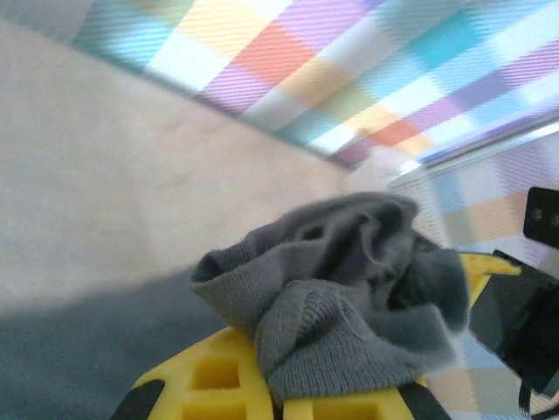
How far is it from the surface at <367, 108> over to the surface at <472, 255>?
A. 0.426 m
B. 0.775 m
A.
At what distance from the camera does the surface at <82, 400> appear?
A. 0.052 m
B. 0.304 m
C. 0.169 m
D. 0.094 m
B.
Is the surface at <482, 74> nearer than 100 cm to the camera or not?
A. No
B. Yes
B.
